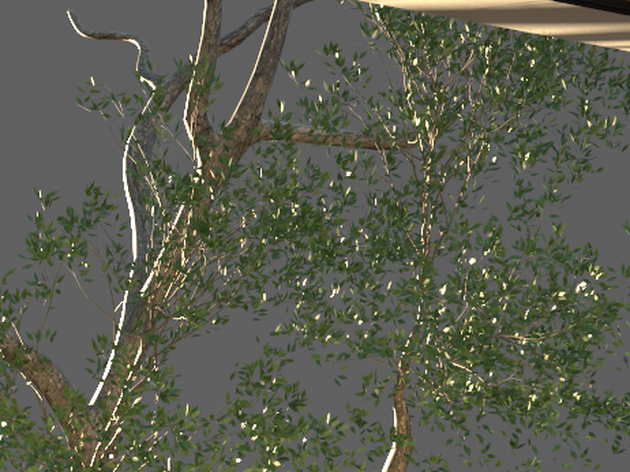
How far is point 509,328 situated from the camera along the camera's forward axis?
762cm

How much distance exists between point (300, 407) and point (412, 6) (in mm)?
4275

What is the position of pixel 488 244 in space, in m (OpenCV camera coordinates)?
(1.04, 0.06, 7.22)

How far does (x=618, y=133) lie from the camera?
9.09m

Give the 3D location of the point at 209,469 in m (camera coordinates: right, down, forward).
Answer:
(-0.61, 1.34, 6.83)

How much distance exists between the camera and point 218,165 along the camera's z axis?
39.3ft

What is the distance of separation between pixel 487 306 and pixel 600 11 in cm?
273

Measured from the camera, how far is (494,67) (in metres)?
8.27

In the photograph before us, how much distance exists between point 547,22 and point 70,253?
4032 mm

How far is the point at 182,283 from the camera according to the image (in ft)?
26.0

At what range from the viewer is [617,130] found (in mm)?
9241

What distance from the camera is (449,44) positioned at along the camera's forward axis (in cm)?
741

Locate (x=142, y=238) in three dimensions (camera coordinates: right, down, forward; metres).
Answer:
(-1.90, 0.03, 13.25)

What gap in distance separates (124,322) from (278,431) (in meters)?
5.31

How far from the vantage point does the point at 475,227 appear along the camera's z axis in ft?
24.6

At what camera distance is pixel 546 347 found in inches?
287
